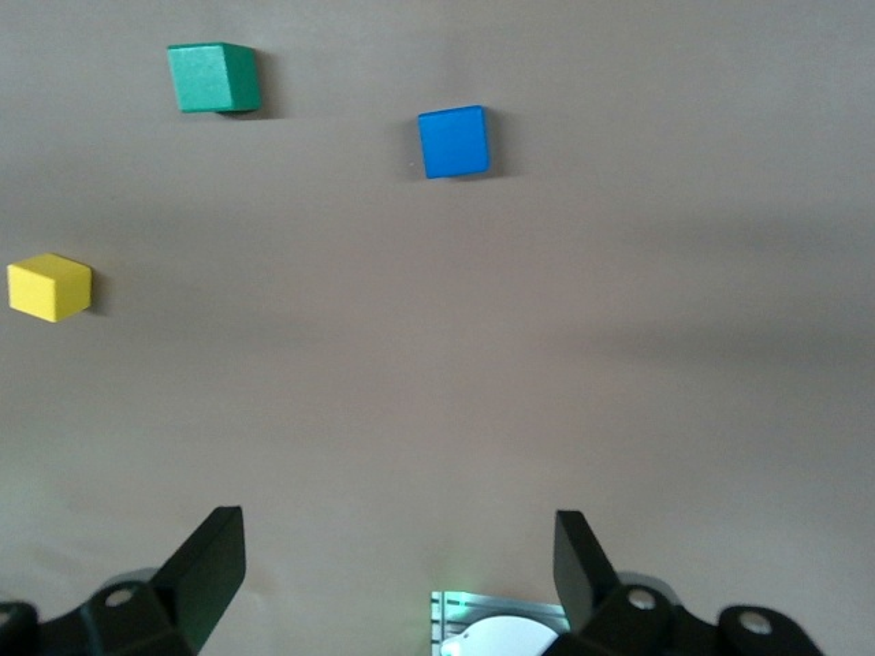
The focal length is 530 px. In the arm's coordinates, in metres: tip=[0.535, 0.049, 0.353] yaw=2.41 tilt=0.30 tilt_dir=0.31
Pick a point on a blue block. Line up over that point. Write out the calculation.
Blue block: at (454, 137)
Spot straight below the gripper: (485, 254)
Gap right in the picture ≈ -0.022 m
Gap up in the picture ≈ 0.104 m
Picture right, in the arm's axes = (cos(yaw), sin(yaw)) = (cos(2.41), sin(2.41)) = (-0.744, 0.668)
Picture up, in the arm's axes = (-sin(yaw), cos(yaw)) = (-0.668, -0.744)
Move = gap right × picture right + gap up × picture up = -0.022 × (-0.744, 0.668) + 0.104 × (-0.668, -0.744) = (-0.053, -0.092) m
Target = tip + move = (0.535, 0.049) + (-0.053, -0.092) = (0.482, -0.043) m
Length of the move = √((-0.053)² + (-0.092)²) = 0.106 m
Lined up before moving (within 0.02 m)? 0.106 ≥ 0.02, so no
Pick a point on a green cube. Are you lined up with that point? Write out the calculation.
Green cube: at (213, 74)
Spot straight below the gripper: (485, 254)
Gap right in the picture ≈ -0.216 m
Gap up in the picture ≈ 0.153 m
Picture right, in the arm's axes = (cos(yaw), sin(yaw)) = (cos(2.41), sin(2.41)) = (-0.744, 0.668)
Picture up, in the arm's axes = (-sin(yaw), cos(yaw)) = (-0.668, -0.744)
Move = gap right × picture right + gap up × picture up = -0.216 × (-0.744, 0.668) + 0.153 × (-0.668, -0.744) = (0.058, -0.258) m
Target = tip + move = (0.535, 0.049) + (0.058, -0.258) = (0.593, -0.209) m
Length of the move = √(0.058² + (-0.258)²) = 0.264 m
Lined up (within 0.02 m)? 0.264 ≥ 0.02, so no
